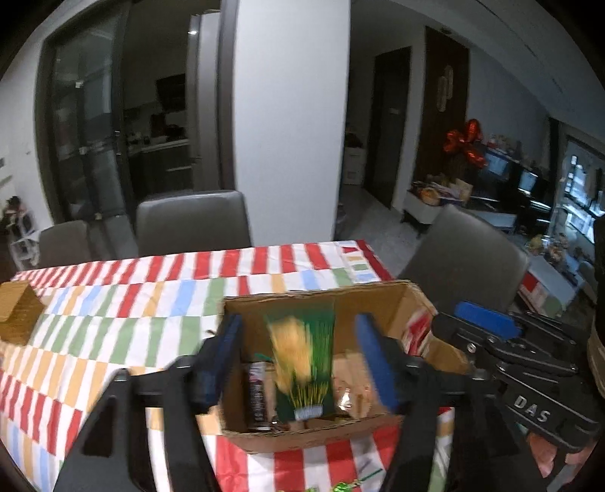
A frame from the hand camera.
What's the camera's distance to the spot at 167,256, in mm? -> 547 millimetres.
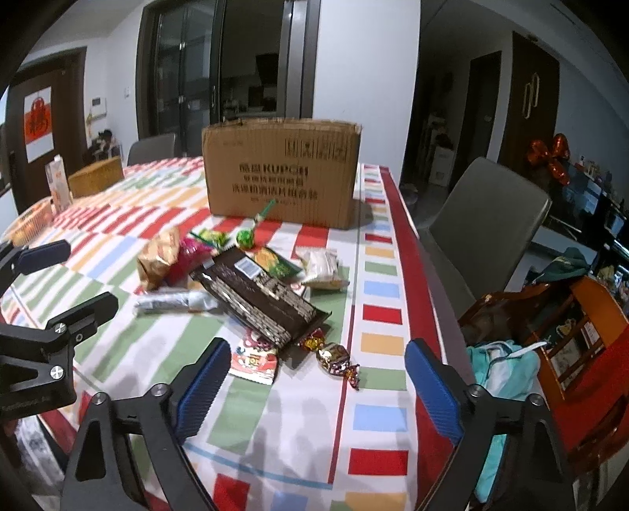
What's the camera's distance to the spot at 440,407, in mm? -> 68 millimetres.
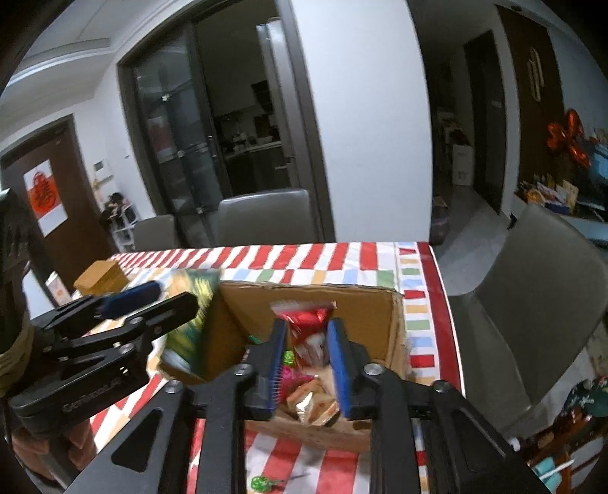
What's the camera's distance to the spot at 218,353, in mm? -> 294 millimetres.
